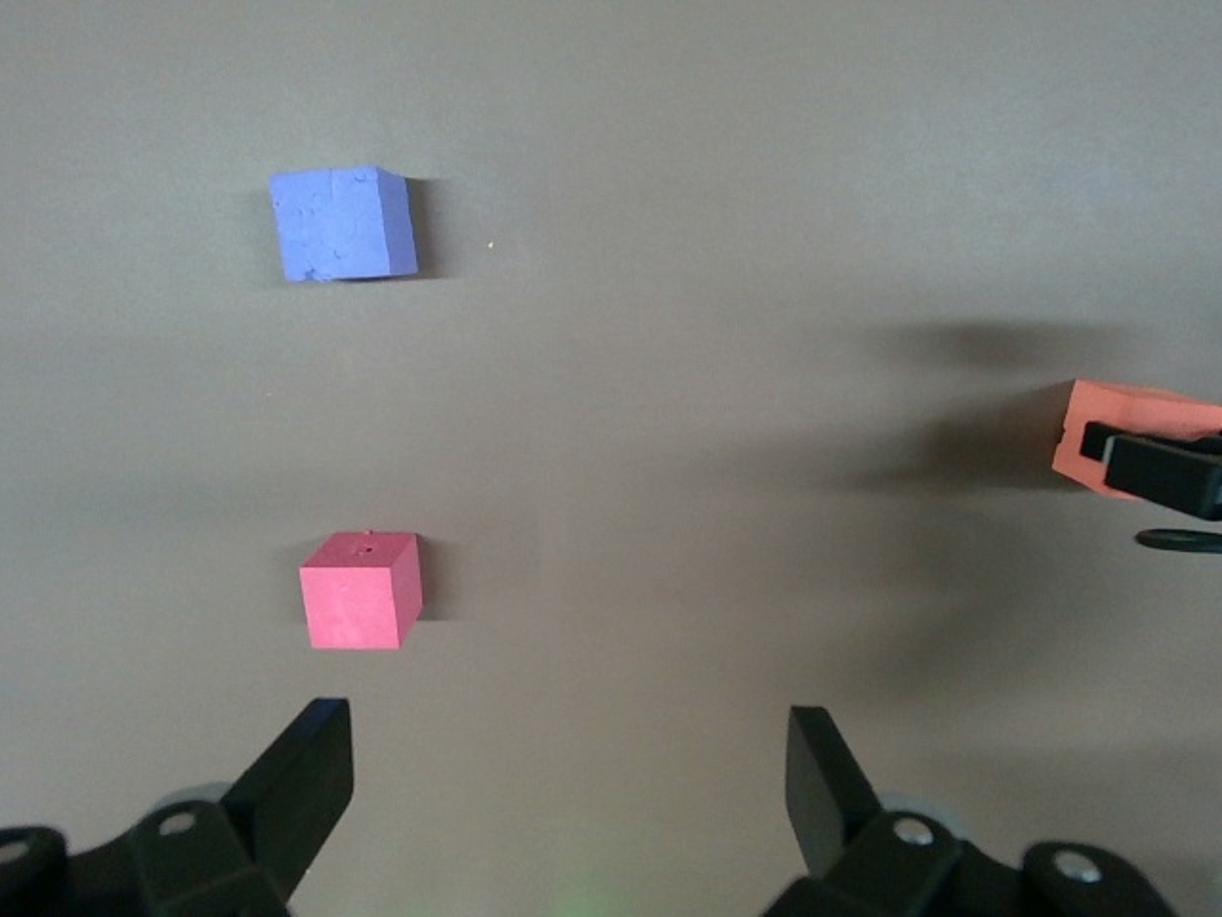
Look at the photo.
true width of the purple cube at (340, 218): 0.075 metres
object width the pinkish-red cube at (363, 593): 0.079 metres
the orange block distance from lens: 0.435 metres
the purple cube at (340, 218) compared to the pinkish-red cube at (363, 593), nearer: the purple cube
